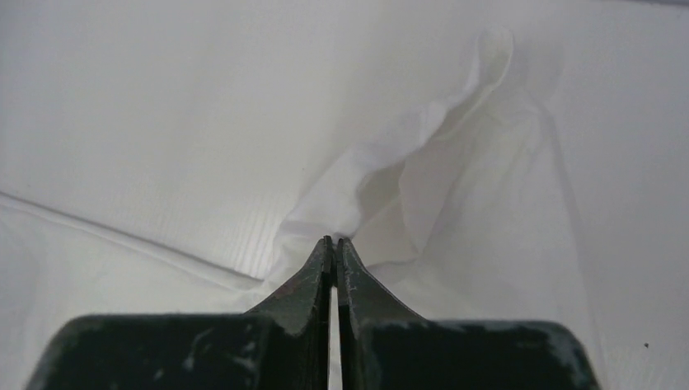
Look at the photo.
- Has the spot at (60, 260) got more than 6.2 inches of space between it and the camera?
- yes
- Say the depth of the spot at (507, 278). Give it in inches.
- 6.7 inches
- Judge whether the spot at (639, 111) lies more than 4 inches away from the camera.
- yes
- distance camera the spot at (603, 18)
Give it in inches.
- 6.5 inches
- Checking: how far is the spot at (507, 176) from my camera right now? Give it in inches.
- 6.8 inches
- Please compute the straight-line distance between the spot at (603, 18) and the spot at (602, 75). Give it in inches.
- 1.1 inches
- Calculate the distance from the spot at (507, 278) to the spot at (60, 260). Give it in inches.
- 12.2 inches
